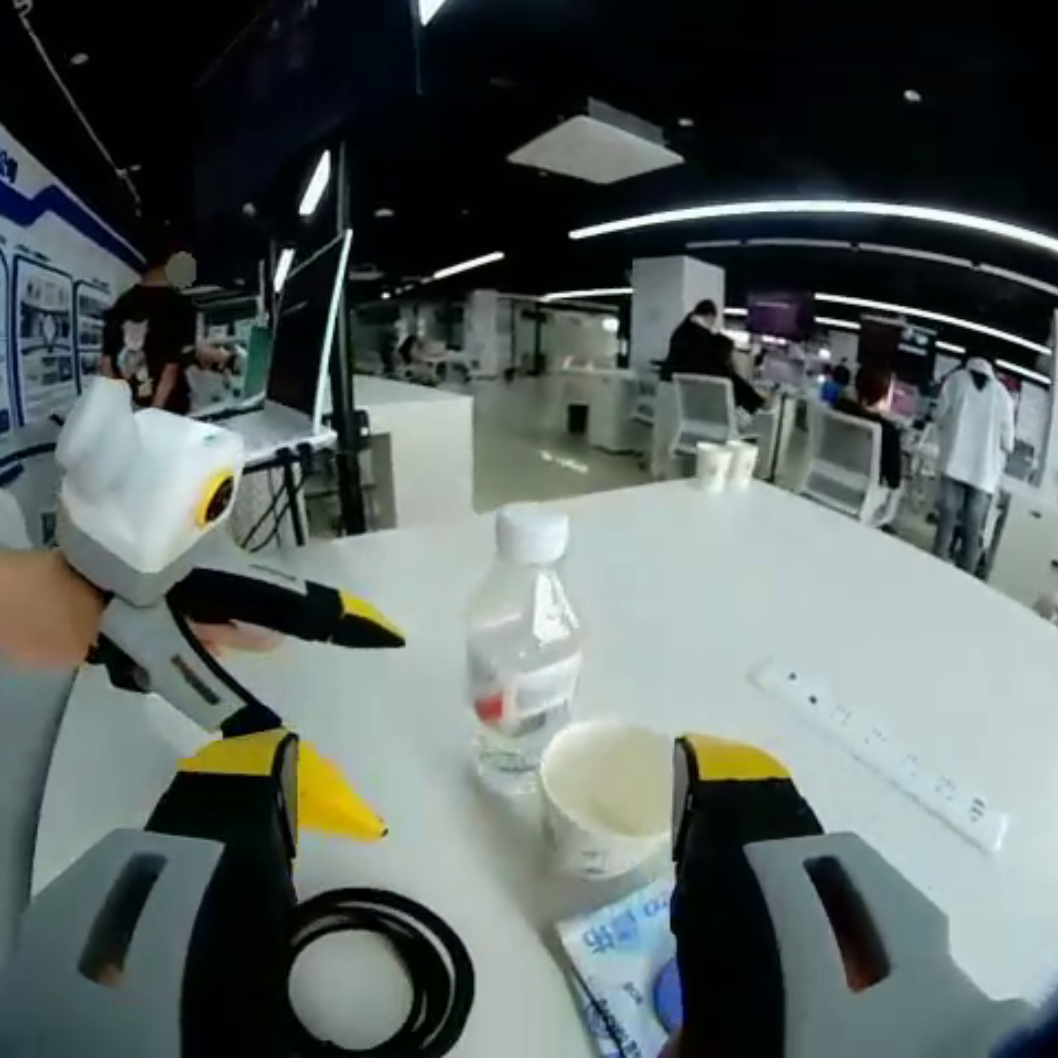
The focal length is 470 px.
Query: If a divider were set up midway between the white cap seen at (x=534, y=534) and the monitor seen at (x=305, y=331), which compartment would the monitor end up in, from the camera's view: left or right?
Result: left
Query: To push the monitor away from the white cap seen at (x=534, y=534), which side of the monitor does my hand go on, right or left, from the camera's view?
Result: right
Query: If the wrist turned the camera away from the white power strip, would it be turning right or left?
Result: left
Query: Viewing this image upside down (turned, not mirrored), which side of the white power strip is the paper cup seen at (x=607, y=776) on, right or left?
Result: right
Query: Would the white cap seen at (x=534, y=534) lead if the white power strip and the white cap seen at (x=534, y=534) got reeled in toward the camera together?
Result: yes
